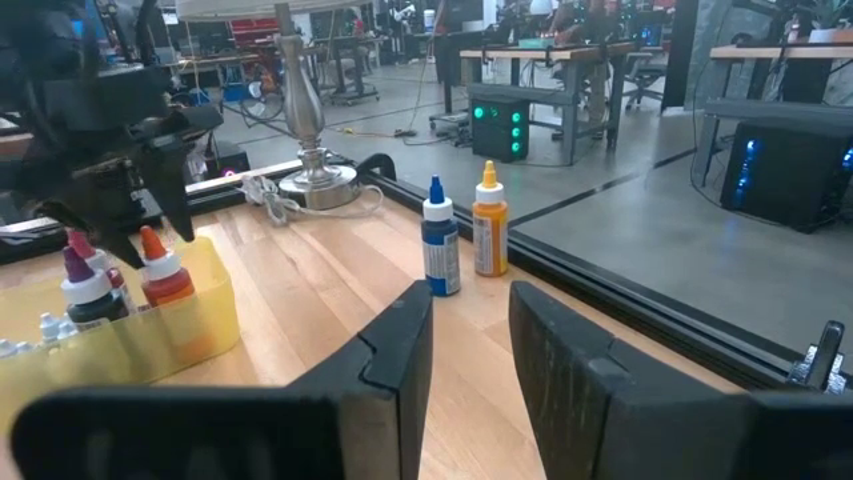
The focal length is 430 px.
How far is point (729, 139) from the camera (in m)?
3.378
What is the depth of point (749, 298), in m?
1.993
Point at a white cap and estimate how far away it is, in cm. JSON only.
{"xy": [87, 291], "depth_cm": 31.1}
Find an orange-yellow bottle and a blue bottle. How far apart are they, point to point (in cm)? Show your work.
Orange-yellow bottle: at (489, 206), depth ≈ 42.6 cm
Blue bottle: at (440, 231), depth ≈ 40.0 cm
Offset in the image plane ≈ 5.6 cm
Depth offset = 42.6 − 40.0 = 2.6 cm
Total distance = √(offset in the image plane² + depth offset²) = √(5.6² + 2.6²) = 6.2 cm
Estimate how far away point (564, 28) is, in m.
3.713
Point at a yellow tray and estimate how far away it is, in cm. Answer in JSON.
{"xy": [135, 351], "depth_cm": 32.7}
